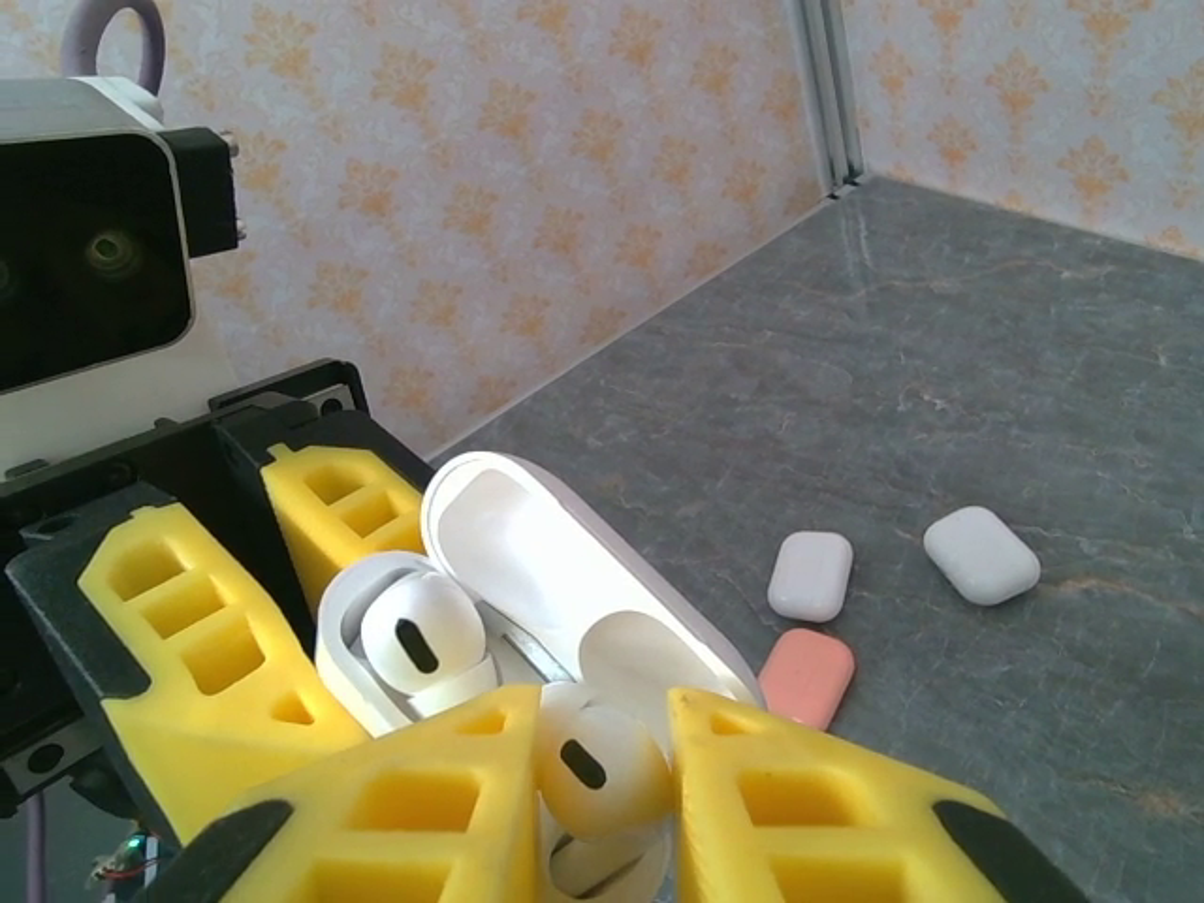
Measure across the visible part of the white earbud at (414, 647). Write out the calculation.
True span ≈ 1.5 cm
Edges: (371, 667), (480, 618)
Span in the image = sqrt((480 - 371)^2 + (667 - 618)^2) = 120 px
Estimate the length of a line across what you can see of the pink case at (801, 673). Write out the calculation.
True span ≈ 4.3 cm
Edges: (768, 657), (844, 695)
Span in the image = sqrt((844 - 768)^2 + (695 - 657)^2) = 85 px
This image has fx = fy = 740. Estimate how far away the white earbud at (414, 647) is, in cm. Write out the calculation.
Distance = focal length * true span / span in the image = 740 * 1.5 / 120 = 9.2 cm
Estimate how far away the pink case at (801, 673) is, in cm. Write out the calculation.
Distance = focal length * true span / span in the image = 740 * 4.3 / 85 = 37.4 cm
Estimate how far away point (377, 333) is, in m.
0.707
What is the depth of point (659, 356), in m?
0.687
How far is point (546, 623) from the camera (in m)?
0.102
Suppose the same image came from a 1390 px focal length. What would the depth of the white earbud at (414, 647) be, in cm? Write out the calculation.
Distance = focal length * true span / span in the image = 1390 * 1.5 / 120 = 17.4 cm
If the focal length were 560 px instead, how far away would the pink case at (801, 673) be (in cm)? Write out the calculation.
Distance = focal length * true span / span in the image = 560 * 4.3 / 85 = 28.3 cm
